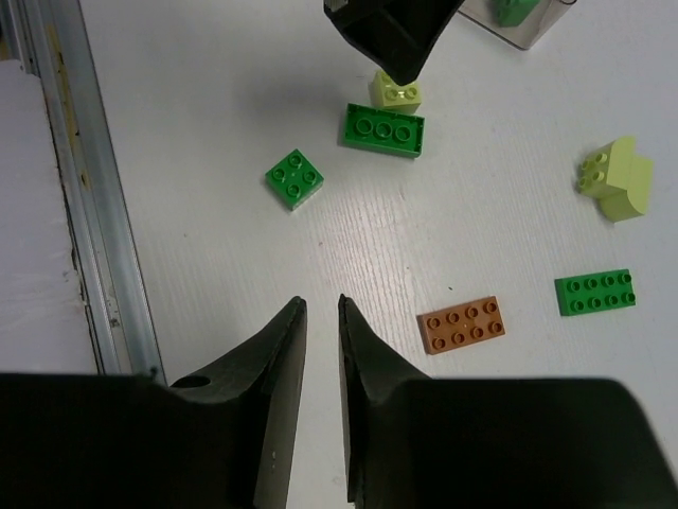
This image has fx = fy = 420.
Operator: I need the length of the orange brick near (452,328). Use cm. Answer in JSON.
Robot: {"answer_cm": 6.6}
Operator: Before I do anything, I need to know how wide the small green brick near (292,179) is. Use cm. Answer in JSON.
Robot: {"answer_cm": 3.4}
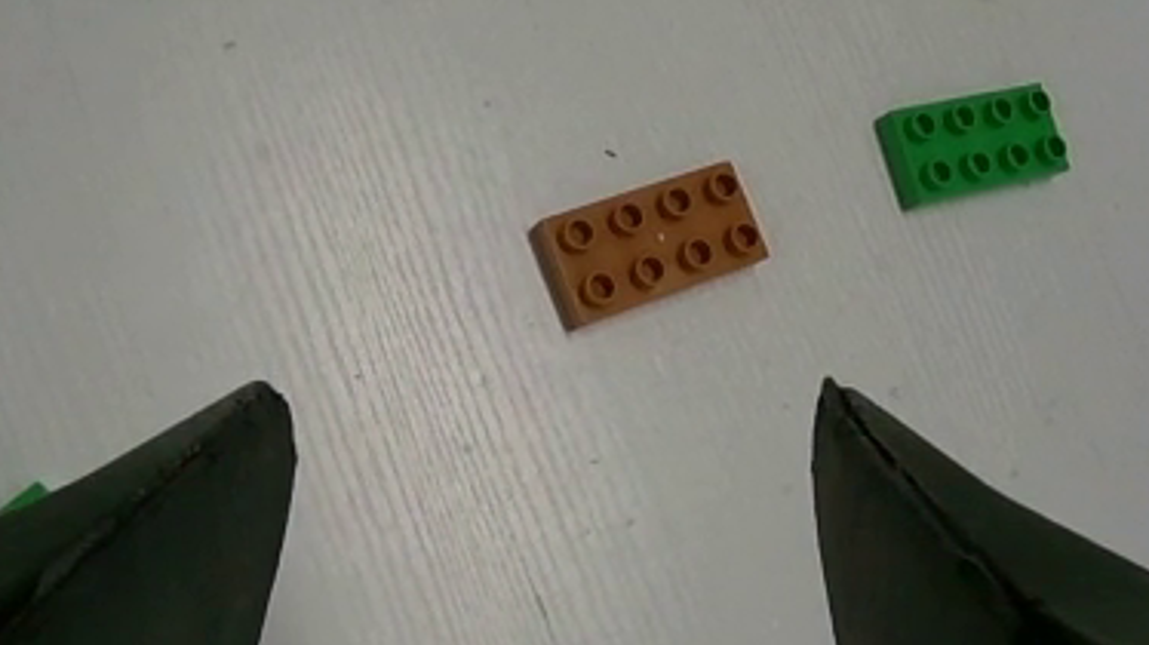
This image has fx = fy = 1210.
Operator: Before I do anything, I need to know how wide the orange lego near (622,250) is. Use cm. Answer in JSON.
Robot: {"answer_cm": 3.0}
